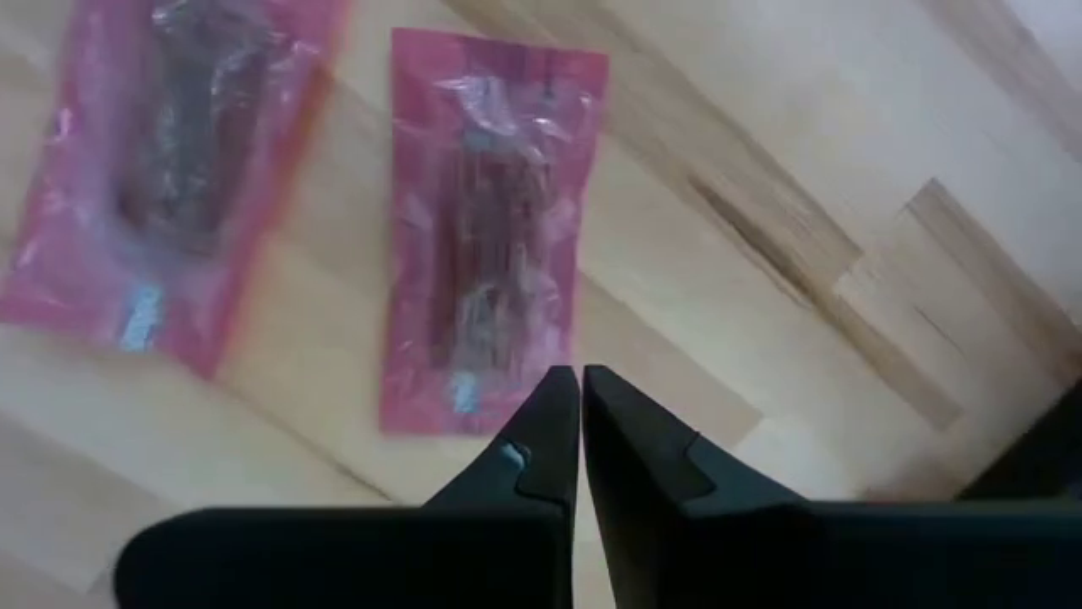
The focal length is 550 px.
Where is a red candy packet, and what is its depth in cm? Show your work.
Position in the image: (497, 100)
Edge pixels: (488, 432), (500, 43)
Apparent size = sqrt((500 - 488)^2 + (432 - 43)^2) = 389 px
True size: about 11.2 cm
Distance from the camera = focal length * true size / apparent size = 550 * 11.2 / 389 = 15.8 cm
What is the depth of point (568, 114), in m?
0.148
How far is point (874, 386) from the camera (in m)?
0.179
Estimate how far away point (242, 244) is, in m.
0.147
